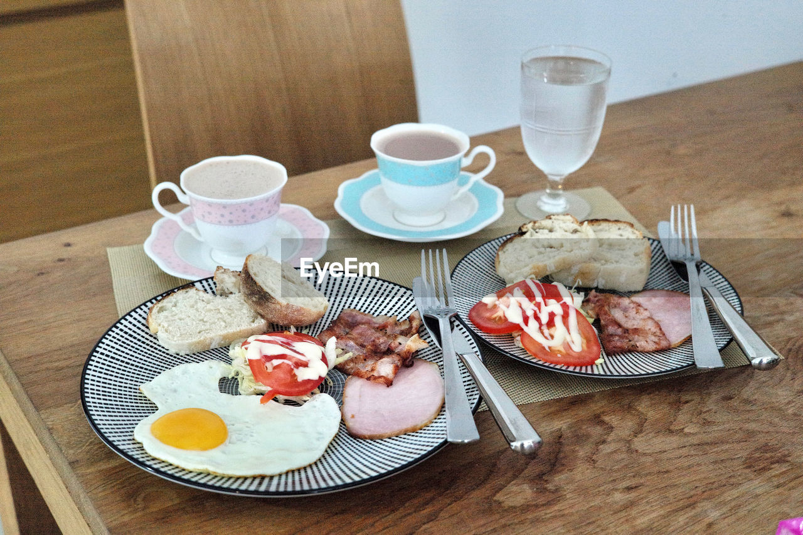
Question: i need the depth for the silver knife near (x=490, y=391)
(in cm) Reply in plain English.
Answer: About 70.9 centimeters from the camera.

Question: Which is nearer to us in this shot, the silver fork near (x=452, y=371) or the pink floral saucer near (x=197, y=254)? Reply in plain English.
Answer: The silver fork is nearer the lens.

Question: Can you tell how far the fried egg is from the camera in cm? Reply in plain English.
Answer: Approximately 70.0 centimeters.

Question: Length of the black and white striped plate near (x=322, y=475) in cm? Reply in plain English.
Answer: It's about 25.2 centimeters long.

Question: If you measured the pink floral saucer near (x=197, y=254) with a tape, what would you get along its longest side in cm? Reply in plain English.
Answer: 15.4 centimeters.

